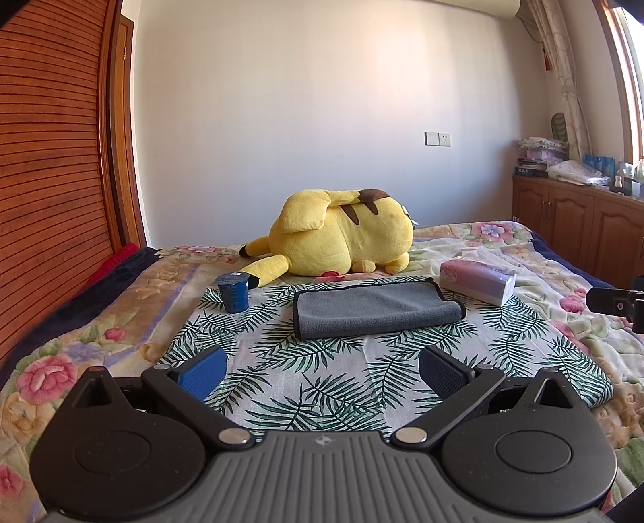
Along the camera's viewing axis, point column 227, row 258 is 93.2 cm out.
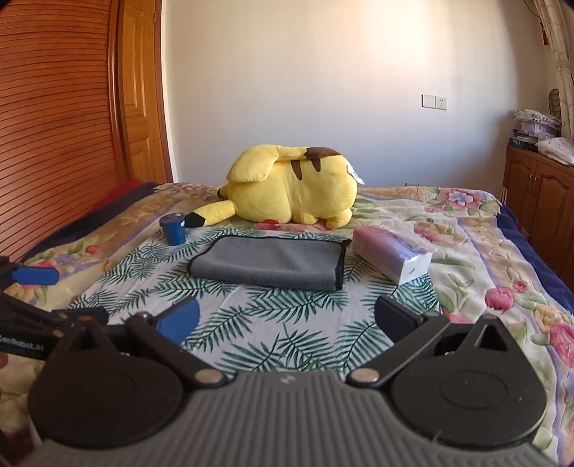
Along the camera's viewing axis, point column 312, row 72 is 145.4 cm out.
